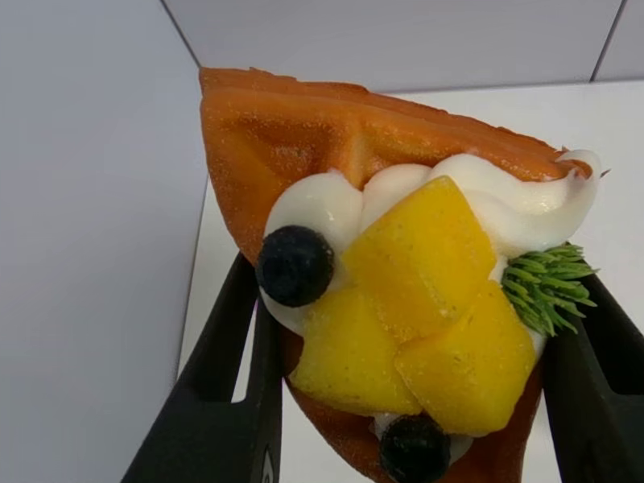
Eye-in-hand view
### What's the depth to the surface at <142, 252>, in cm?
43.5 cm

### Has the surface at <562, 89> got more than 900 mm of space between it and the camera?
no

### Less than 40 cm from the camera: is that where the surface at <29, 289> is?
yes

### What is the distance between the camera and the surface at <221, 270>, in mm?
517 mm

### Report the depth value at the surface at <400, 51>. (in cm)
51.0 cm

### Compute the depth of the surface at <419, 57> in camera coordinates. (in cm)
51.4 cm

